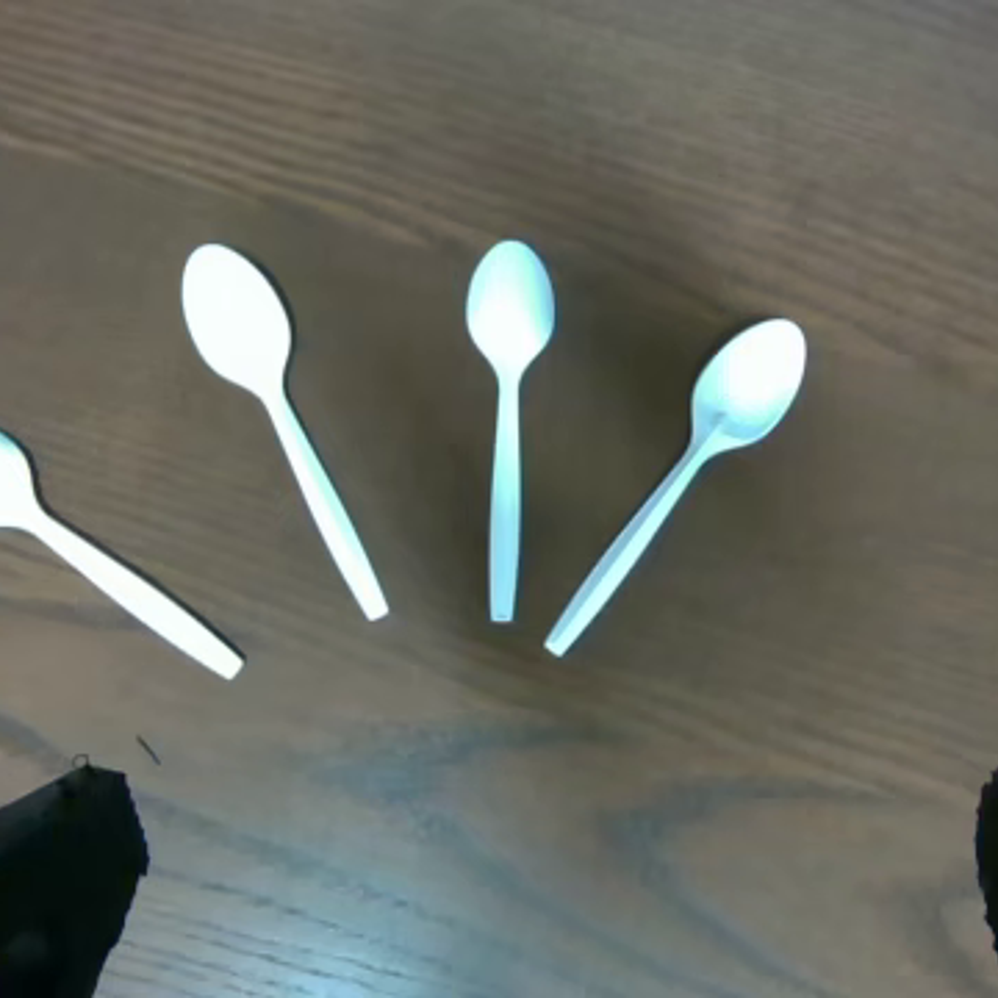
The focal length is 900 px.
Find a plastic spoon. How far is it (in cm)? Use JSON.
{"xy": [237, 314], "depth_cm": 36.4}
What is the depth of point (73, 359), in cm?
36.7
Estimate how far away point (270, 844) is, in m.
0.322
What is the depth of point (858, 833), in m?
0.337
